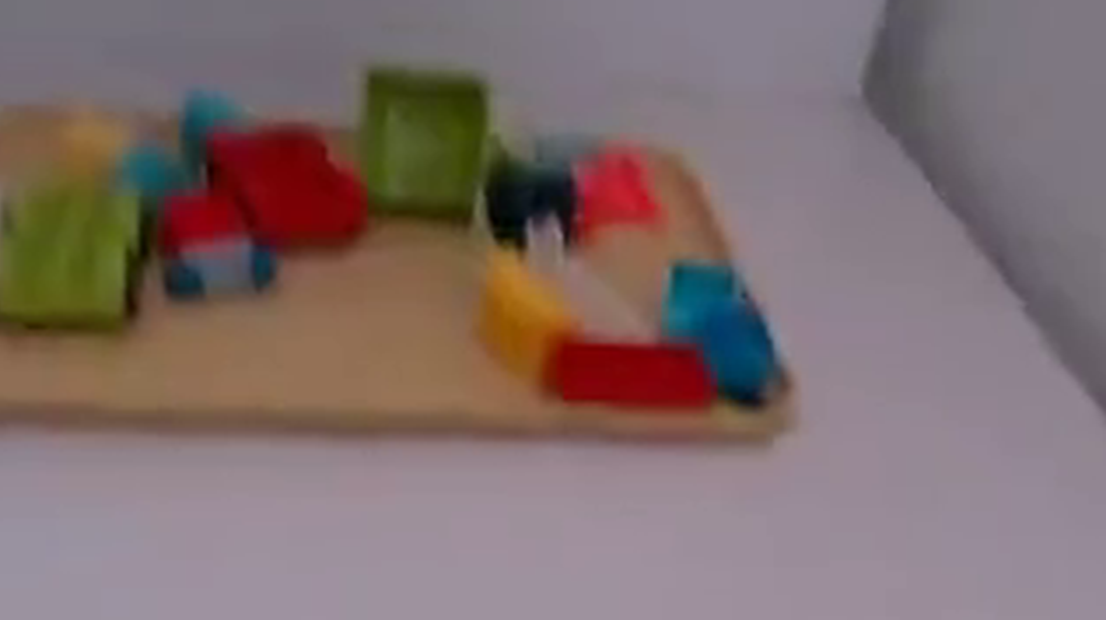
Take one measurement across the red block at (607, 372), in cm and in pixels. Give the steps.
Physical size ≈ 6.8 cm
Edge pixels: (547, 369), (711, 378)
Size in pixels = √((711 − 547)² + (378 − 369)²) = 164 px
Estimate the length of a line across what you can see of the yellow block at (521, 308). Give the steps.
Physical size ≈ 3.7 cm
Edge pixels: (490, 347), (546, 280)
Size in pixels = √((546 − 490)² + (347 − 280)²) = 87 px
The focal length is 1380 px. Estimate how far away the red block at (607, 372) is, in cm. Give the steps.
Distance from the camera = focal length × physical size / size in pixels = 1380 × 6.8 / 164 = 57.2 cm
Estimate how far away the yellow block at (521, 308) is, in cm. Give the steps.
Distance from the camera = focal length × physical size / size in pixels = 1380 × 3.7 / 87 = 58.7 cm
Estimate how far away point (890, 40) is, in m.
0.912
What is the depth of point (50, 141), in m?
0.696
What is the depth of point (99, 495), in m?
0.491
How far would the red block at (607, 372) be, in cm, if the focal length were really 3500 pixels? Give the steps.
Distance from the camera = focal length × physical size / size in pixels = 3500 × 6.8 / 164 = 145.1 cm
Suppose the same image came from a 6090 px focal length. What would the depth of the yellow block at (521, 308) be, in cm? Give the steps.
Distance from the camera = focal length × physical size / size in pixels = 6090 × 3.7 / 87 = 259.0 cm
